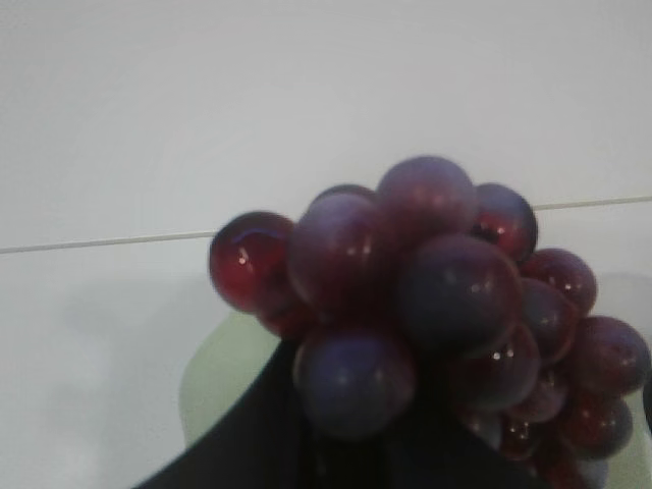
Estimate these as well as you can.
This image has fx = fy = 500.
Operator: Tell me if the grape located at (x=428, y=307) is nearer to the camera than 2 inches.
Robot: no
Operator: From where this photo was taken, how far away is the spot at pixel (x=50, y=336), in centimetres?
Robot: 32.7 centimetres
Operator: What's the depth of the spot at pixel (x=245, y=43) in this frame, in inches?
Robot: 20.6 inches
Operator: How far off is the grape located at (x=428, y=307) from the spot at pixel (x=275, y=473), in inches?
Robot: 1.2 inches
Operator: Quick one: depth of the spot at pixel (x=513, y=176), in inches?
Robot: 15.8 inches
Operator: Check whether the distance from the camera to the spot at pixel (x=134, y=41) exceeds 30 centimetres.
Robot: yes
